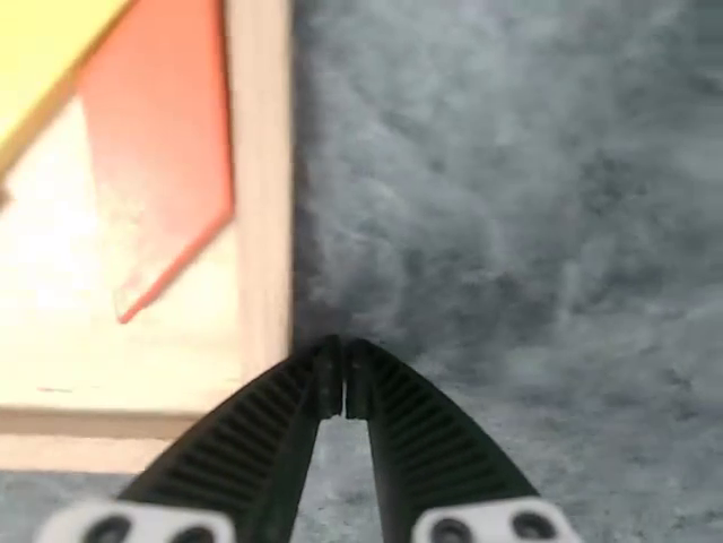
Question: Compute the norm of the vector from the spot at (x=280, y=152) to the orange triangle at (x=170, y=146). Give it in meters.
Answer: Approx. 0.02 meters.

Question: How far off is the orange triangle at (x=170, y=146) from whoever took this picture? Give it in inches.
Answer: Approx. 4 inches.

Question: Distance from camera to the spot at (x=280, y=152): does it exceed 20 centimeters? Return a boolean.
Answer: False

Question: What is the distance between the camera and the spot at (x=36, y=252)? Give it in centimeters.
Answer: Approx. 12 centimeters.

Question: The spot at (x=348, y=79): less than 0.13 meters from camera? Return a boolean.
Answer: True

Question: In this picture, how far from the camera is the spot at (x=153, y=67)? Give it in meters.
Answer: Approx. 0.10 meters.

